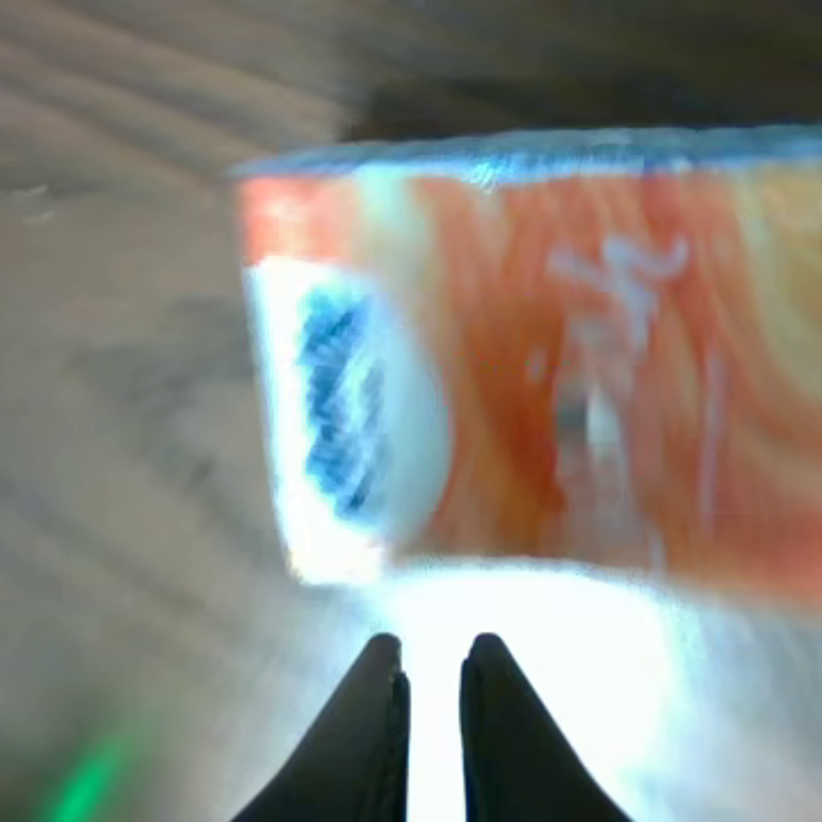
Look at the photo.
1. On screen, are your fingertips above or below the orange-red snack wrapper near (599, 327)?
Below
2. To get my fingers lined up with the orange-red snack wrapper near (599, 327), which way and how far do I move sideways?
Right 1.7 cm
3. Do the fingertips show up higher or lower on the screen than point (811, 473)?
Lower
